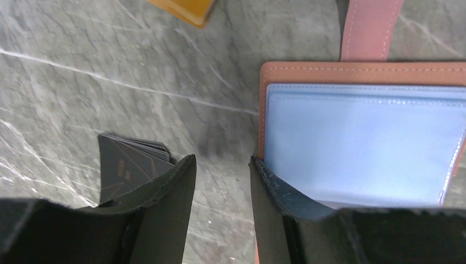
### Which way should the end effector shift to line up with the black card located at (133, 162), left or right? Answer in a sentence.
To grasp the black card located at (133, 162), the jaws have to slide left.

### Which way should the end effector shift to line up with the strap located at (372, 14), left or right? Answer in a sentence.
To grasp the strap located at (372, 14), the jaws have to slide right.

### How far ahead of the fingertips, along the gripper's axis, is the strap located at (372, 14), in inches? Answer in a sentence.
Counting only the direction the gripper points, the strap located at (372, 14) is ahead of the jaw tips by 1.4 inches.

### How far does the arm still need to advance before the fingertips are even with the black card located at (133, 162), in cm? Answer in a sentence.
In the pointing direction, the distance still to close between the jaws and the black card located at (133, 162) is 0.9 centimeters.

